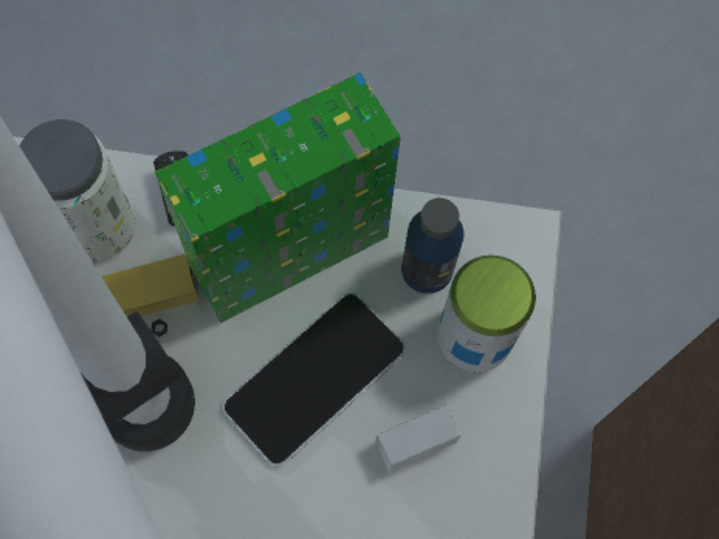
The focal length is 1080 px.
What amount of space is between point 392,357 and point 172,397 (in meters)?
0.191

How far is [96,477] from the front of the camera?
298mm

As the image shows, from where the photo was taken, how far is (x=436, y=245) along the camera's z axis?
86.9cm

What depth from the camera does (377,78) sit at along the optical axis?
2.043m

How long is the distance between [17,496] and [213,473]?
633 millimetres

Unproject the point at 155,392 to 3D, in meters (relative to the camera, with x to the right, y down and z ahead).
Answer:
(-0.151, 0.092, 0.802)

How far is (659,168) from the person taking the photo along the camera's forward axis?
199.3 cm

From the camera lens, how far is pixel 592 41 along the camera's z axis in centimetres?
207.9

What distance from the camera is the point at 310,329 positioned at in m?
0.944

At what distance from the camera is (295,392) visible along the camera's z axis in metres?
0.925

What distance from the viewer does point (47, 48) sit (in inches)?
80.74

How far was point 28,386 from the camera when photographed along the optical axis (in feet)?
0.953

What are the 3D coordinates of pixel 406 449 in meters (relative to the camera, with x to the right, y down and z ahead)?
(0.038, 0.147, 0.885)

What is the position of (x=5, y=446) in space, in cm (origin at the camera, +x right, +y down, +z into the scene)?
(-9.4, 4.7, 28.6)
